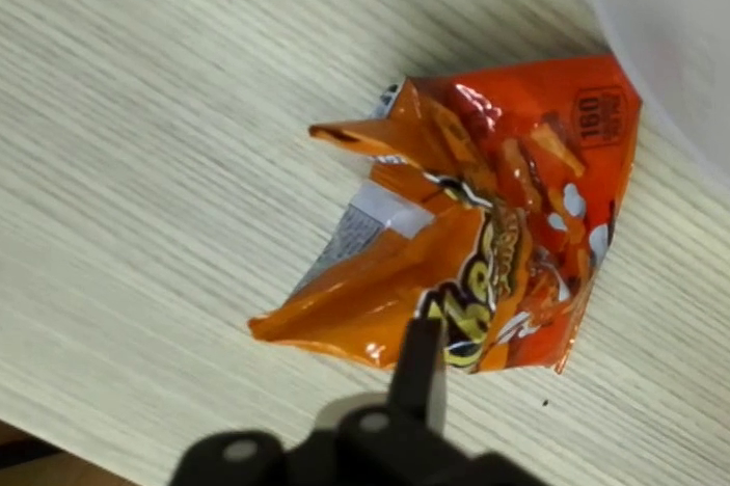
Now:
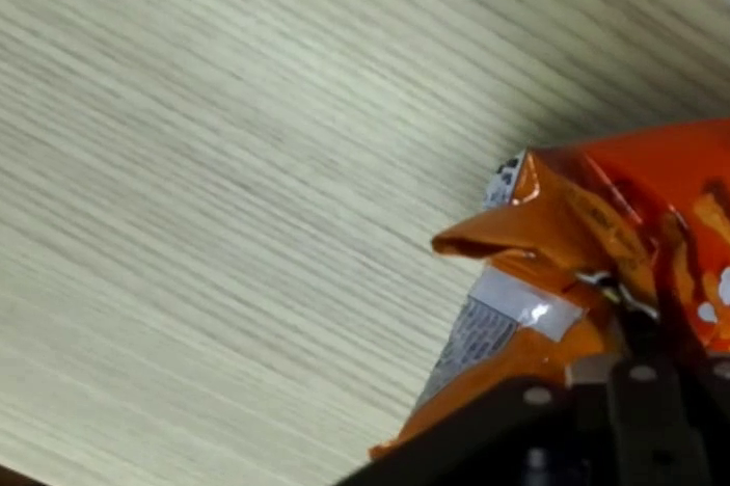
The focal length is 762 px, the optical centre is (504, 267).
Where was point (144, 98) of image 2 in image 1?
[131, 80]
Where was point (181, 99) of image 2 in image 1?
[164, 83]
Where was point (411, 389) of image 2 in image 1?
hidden
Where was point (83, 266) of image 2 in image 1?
[63, 225]
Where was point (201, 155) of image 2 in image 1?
[179, 133]
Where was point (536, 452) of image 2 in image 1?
on the gripper
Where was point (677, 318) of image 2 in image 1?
moved
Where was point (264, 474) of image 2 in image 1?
[217, 421]
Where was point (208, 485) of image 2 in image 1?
[165, 430]
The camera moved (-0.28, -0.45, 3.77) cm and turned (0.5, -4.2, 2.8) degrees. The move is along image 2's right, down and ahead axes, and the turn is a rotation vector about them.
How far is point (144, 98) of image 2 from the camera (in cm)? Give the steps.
Match in image 1: (131, 80)
Lens distortion: small
Corrected for the turn = (131, 80) rotated by (-0.5, 4.2, -2.8) degrees = (190, 109)
Parallax in x = 190 − 144 = 46 px
Pixels from centre = 190 − 504 = -314 px
Depth = (focal length × move right − pixels from centre × move ahead) / parallax = (762 × (-0.28) − (-314) × 3.77) / 46 = (-213.36 − (-1183.78)) / 46 = 970.42 / 46 = 21.1 cm
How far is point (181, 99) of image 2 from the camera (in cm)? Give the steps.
Match in image 1: (164, 83)
Lens distortion: small
Corrected for the turn = (164, 83) rotated by (-0.5, 4.2, -2.8) degrees = (221, 110)
Parallax in x = 221 − 181 = 40 px
Pixels from centre = 221 − 504 = -283 px
Depth = (focal length × move right − pixels from centre × move ahead) / parallax = (762 × (-0.28) − (-283) × 3.77) / 40 = (-213.36 − (-1066.91)) / 40 = 853.55 / 40 = 21.3 cm
